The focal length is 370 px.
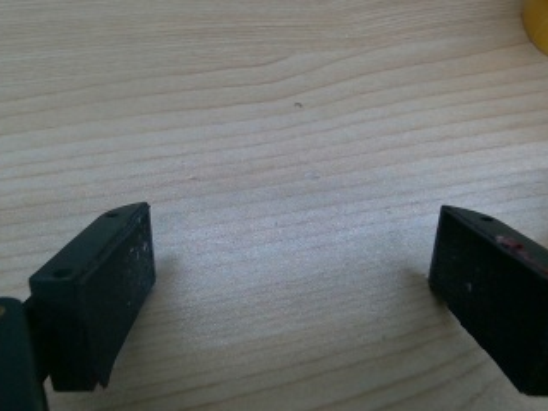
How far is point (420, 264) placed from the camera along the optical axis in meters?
0.11

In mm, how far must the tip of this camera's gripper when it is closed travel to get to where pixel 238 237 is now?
16

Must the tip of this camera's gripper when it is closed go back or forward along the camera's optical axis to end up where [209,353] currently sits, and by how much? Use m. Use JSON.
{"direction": "back", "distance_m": 0.021}

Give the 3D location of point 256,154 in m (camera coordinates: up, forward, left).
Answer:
(0.017, 0.123, 0.006)

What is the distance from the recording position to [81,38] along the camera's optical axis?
14.7 centimetres

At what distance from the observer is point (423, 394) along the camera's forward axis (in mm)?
91

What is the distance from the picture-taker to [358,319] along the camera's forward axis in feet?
0.32

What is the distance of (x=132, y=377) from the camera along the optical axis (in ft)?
0.29

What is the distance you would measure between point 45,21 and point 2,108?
0.05m

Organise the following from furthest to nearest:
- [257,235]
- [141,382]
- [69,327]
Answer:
[257,235] → [141,382] → [69,327]

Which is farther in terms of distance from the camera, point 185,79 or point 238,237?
point 185,79

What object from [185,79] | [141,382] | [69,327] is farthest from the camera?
[185,79]

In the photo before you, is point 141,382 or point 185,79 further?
point 185,79

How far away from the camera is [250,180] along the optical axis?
0.12m

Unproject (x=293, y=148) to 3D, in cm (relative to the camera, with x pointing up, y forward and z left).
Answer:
(1.9, 12.5, -0.6)

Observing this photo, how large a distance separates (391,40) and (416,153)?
5.7 cm

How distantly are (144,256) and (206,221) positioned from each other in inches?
1.18

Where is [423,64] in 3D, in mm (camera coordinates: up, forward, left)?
(55, 147, -58)

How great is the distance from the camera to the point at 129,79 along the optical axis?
137 mm

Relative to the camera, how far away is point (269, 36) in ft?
0.50

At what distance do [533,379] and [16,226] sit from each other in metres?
0.13

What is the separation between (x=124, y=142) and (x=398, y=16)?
12.6 centimetres

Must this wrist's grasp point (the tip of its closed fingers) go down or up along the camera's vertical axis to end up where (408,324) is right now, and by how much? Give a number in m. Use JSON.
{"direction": "down", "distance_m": 0.024}

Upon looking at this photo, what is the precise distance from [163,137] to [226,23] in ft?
0.21

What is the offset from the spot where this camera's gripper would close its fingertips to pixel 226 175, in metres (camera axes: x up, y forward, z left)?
(0.017, 0.005, 0.019)

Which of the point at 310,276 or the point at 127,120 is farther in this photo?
the point at 127,120

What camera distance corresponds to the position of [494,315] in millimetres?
73
